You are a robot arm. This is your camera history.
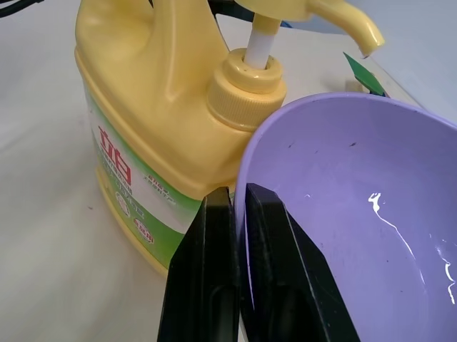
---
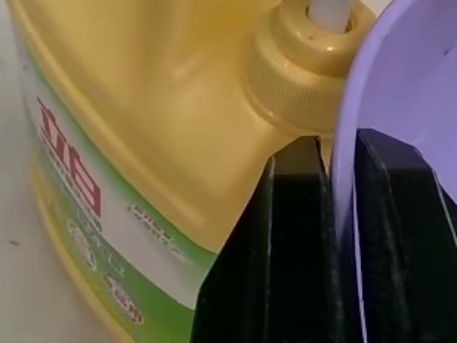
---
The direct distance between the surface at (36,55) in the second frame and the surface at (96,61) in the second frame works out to 0.03 m.
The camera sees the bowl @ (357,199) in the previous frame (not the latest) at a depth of 0.15 m.
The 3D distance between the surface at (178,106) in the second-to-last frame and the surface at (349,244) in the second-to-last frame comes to 0.11 m.
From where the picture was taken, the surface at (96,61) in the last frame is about 0.16 m away.
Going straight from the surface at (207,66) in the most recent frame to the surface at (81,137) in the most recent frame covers 0.05 m.
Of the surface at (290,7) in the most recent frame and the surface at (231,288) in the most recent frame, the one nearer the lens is the surface at (231,288) in the most recent frame.
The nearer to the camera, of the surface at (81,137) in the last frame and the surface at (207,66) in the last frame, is the surface at (207,66) in the last frame.
